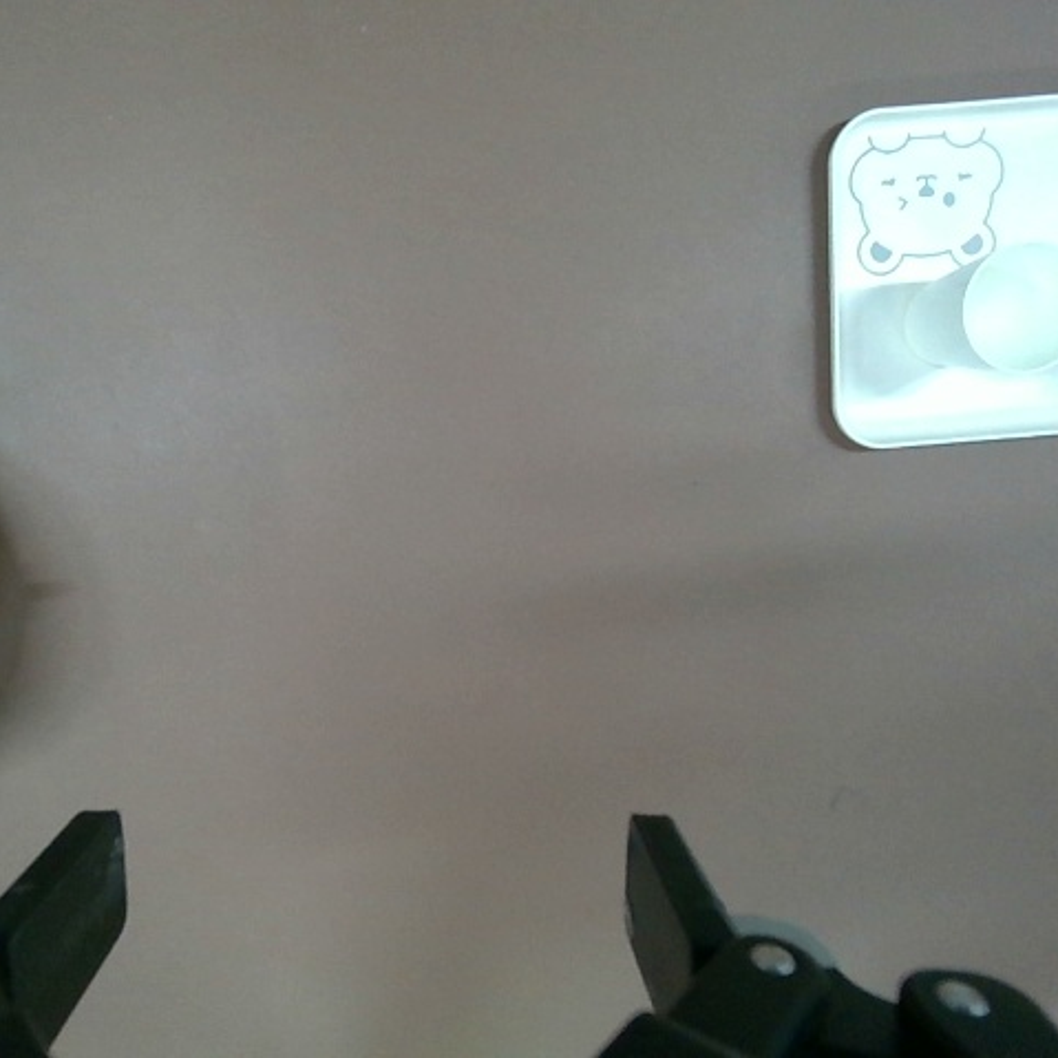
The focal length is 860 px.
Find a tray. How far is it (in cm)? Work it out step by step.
Position in the image: (862, 396)
Opposite edges: (978, 102), (978, 440)
Size in the image = 440 - 102 = 338 px
Actual size ≈ 22.2 cm
Distance = focal length · actual size / size in the image = 860 · 22.2 / 338 = 56.5 cm
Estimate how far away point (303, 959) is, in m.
0.638
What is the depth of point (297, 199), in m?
0.566
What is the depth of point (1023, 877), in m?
0.634
